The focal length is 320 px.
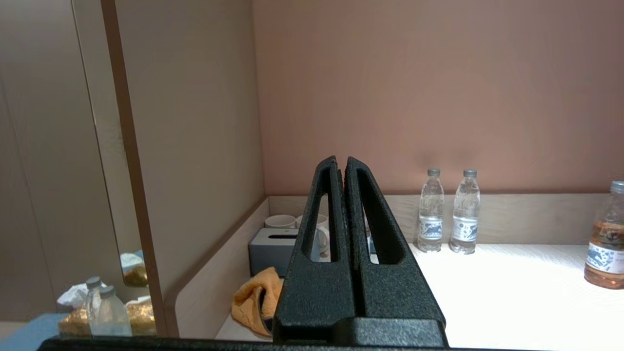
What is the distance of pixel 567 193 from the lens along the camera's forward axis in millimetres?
862

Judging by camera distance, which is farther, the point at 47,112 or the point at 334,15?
the point at 47,112

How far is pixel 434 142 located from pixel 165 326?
76.6 cm

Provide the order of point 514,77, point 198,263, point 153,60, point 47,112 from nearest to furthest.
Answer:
point 153,60
point 198,263
point 514,77
point 47,112

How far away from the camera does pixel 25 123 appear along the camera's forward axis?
3.248 ft

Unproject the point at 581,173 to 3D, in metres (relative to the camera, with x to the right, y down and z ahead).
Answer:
(0.734, -0.017, 0.860)

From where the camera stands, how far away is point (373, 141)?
899 millimetres

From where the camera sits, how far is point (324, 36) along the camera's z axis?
2.744ft

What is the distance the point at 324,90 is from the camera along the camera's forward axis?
2.870ft

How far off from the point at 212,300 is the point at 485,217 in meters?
0.75

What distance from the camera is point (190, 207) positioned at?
53.6cm

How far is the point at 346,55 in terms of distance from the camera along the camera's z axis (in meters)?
0.84

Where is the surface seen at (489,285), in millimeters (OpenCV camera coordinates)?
(399, 241, 713)

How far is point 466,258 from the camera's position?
0.84 metres

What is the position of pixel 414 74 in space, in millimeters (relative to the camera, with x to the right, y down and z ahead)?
(269, -279, 840)

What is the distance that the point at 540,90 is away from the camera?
32.18 inches

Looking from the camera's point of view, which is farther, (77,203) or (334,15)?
(77,203)

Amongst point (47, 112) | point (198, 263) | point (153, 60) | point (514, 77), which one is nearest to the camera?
point (153, 60)

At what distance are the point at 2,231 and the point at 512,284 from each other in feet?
5.27

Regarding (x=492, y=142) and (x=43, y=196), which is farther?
(x=43, y=196)

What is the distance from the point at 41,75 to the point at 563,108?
1482 mm

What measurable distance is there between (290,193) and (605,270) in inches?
30.37

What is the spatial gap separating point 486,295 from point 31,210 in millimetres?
1405
